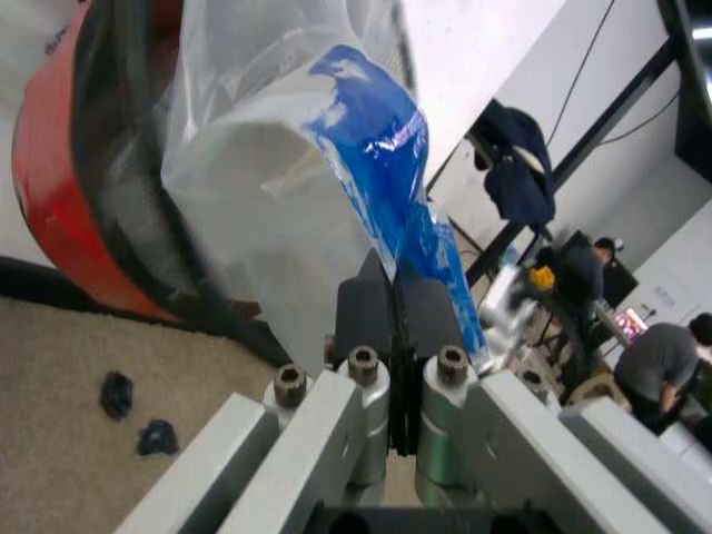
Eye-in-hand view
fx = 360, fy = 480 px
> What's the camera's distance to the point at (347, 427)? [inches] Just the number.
3.0
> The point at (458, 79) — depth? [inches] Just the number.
24.8
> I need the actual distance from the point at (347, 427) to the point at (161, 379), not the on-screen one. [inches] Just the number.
23.8
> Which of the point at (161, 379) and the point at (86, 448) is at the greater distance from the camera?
point at (161, 379)
